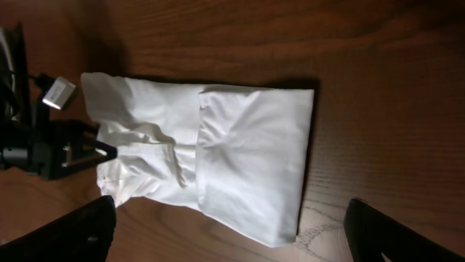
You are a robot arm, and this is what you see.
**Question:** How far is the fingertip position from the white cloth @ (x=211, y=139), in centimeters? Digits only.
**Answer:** 21.5

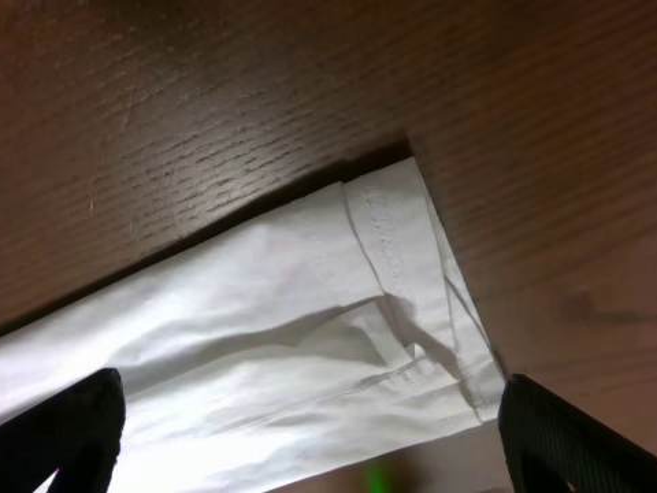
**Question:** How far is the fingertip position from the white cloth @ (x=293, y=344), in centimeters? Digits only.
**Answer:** 10.3

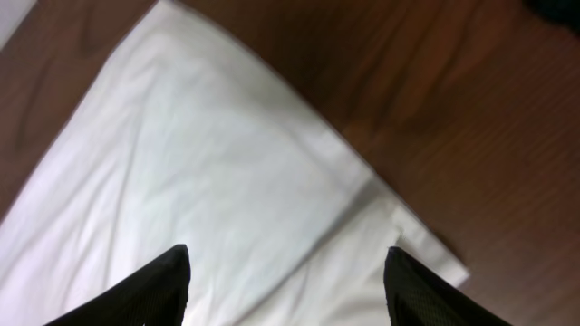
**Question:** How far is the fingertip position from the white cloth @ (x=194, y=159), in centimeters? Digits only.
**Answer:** 17.9

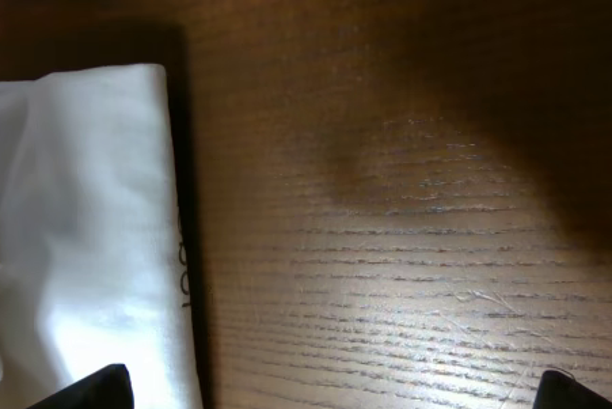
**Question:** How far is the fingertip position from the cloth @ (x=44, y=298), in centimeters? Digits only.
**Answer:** 15.9

